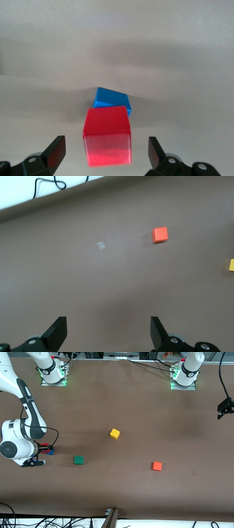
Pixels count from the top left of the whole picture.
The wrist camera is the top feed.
The distance between the lens and the point at x=176, y=45 is 0.204 metres.
The point at x=101, y=114 appears at a camera distance of 0.171 metres.
The distance separating the point at x=68, y=78 and the blue block @ x=110, y=98 is roughly 0.073 metres.
The red block @ x=107, y=139 sits 0.144 metres from the camera.
From the look of it, the blue block @ x=110, y=98 is 0.200 metres from the camera.
From the look of it, the point at x=195, y=170 is 0.093 metres from the camera.
